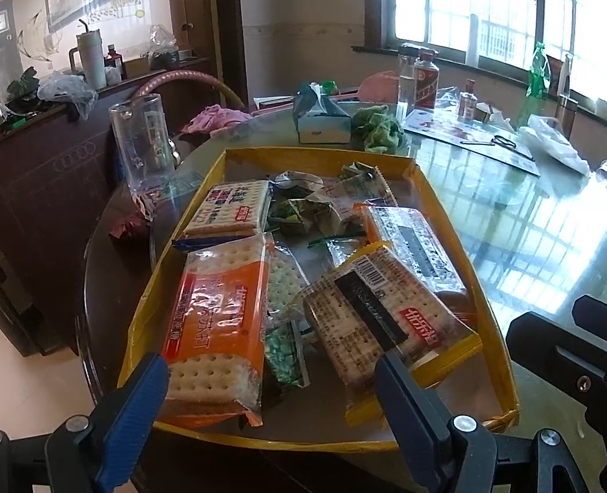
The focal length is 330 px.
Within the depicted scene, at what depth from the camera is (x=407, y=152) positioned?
0.53 m

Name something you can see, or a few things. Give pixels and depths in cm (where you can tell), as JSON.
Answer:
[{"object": "green cloth", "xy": [379, 131], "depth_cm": 50.7}, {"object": "shallow yellow tray", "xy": [497, 335], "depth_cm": 17.9}, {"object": "clear plastic pitcher", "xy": [142, 144]}, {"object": "round glass-topped table", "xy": [557, 229]}, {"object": "tissue box", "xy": [323, 120], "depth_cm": 49.9}, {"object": "dark cabinet", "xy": [25, 208], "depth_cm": 81.0}]

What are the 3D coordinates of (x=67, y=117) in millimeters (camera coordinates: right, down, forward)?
(-834, -491, 898)

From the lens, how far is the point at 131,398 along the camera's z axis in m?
0.08

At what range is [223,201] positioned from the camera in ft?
0.89

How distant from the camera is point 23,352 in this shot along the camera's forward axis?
93.9 cm

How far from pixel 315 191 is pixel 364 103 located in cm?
58.5

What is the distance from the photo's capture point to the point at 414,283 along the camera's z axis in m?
0.18

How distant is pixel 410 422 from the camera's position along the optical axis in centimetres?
8.0

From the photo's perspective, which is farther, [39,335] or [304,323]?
[39,335]

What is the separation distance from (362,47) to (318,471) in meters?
1.86

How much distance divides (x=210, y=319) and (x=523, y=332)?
0.480ft

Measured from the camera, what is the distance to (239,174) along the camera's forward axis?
37.5 cm

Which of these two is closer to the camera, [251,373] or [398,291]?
[251,373]

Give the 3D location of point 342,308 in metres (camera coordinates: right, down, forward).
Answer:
(0.023, 0.035, 0.184)

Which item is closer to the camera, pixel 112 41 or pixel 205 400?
pixel 205 400

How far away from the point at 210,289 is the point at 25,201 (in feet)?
3.58

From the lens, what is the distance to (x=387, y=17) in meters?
1.45
